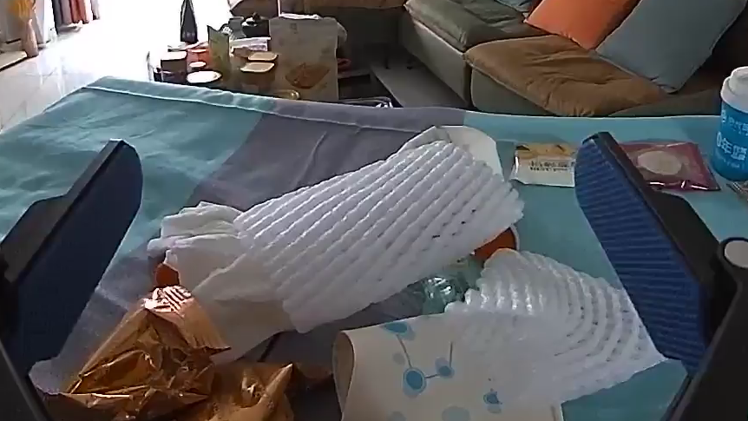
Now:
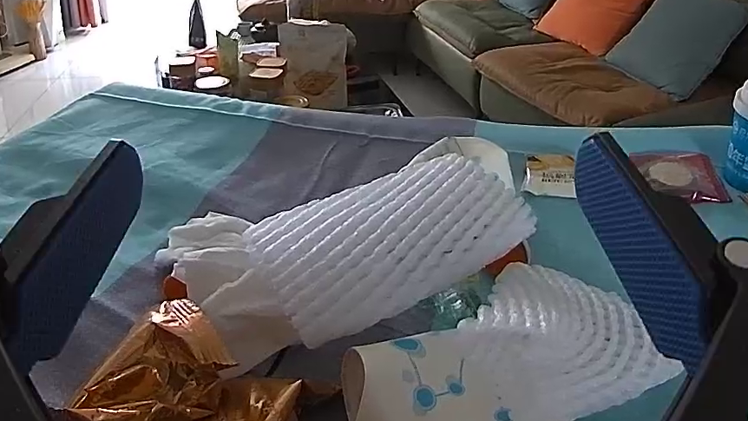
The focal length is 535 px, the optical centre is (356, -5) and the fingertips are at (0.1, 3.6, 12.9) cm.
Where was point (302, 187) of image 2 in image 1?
[293, 177]
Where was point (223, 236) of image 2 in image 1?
[214, 224]
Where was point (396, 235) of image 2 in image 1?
[385, 219]
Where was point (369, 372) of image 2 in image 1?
[359, 356]
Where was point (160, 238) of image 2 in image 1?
[153, 227]
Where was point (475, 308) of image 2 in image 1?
[463, 292]
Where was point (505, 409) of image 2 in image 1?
[494, 391]
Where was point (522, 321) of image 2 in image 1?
[509, 304]
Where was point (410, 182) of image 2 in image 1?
[398, 168]
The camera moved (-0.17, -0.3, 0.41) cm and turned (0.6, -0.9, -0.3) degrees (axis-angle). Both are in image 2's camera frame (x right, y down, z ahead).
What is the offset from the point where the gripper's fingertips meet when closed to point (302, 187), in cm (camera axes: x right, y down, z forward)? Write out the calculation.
Same point in image 1: (293, 177)
Lens distortion: small
Without the rotation = (293, 177) rotated by (-0.6, 0.9, 0.3) degrees = (300, 183)
Shift in y = 183 - 187 = -4 px, too small to triangulate
Depth by eye ≈ 35.0 cm
Right of the camera ≈ -3.7 cm
Down from the camera ≈ 13.2 cm
From the fingertips = (right, down, depth) - fingertips = (-3.7, 13.2, 35.0) - (0.1, 3.6, 12.9) = (-3.8, 9.6, 22.1) cm
Would the fingertips close on that exact spot? no
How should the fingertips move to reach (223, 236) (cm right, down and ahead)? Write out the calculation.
Same point in image 1: (214, 224)
Lens distortion: too large to triangulate
Depth by eye ≈ 24.9 cm
Right of the camera ≈ -6.9 cm
Down from the camera ≈ 12.4 cm
From the fingertips = (right, down, depth) - fingertips = (-6.9, 12.4, 24.9) - (0.1, 3.6, 12.9) = (-7.0, 8.8, 12.0) cm
Would the fingertips close on that exact spot? no
